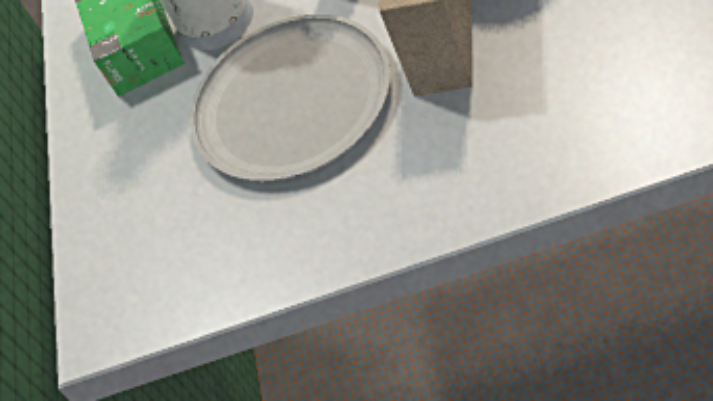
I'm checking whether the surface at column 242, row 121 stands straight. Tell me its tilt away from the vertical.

about 90°

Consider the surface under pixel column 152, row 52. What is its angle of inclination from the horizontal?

about 90°

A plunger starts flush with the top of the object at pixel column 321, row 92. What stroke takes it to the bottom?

about 0.9 cm

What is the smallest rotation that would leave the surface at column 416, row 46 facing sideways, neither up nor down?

about 0°

